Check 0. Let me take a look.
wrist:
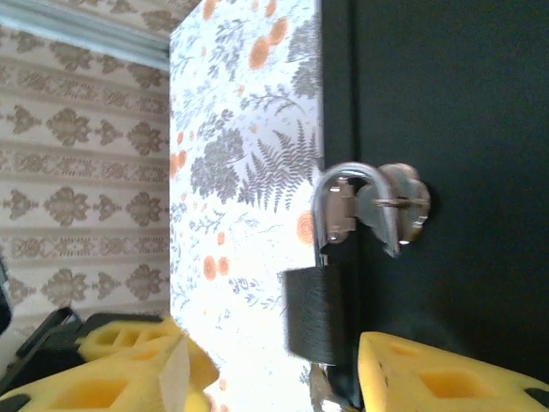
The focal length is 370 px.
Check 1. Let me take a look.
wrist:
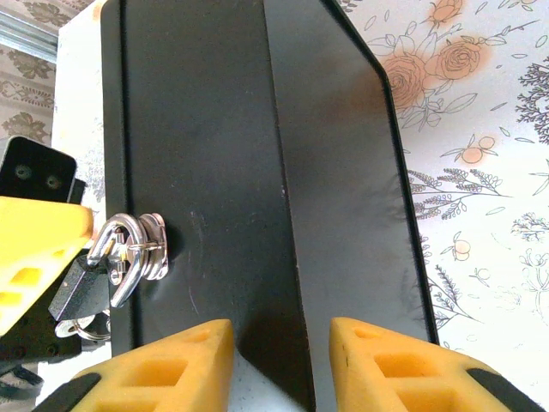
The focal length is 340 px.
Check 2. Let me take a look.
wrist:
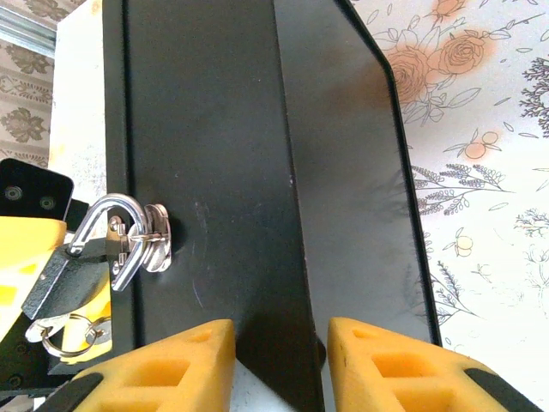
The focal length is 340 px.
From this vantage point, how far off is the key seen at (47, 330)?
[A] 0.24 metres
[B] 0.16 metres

[B]

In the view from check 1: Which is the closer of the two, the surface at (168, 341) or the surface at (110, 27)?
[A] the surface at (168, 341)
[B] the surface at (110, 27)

[A]

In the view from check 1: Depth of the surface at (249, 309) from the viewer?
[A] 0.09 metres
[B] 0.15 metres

[A]

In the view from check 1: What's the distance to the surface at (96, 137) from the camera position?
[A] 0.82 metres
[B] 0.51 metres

[B]

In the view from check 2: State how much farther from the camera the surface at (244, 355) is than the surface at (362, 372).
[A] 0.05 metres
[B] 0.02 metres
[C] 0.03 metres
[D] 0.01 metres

[C]

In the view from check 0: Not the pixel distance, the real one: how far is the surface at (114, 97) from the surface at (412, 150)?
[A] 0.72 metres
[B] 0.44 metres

[A]

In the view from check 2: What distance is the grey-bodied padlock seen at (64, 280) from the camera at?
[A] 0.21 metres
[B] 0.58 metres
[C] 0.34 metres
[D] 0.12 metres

[D]

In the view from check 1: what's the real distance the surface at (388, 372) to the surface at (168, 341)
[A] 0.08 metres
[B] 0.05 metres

[B]

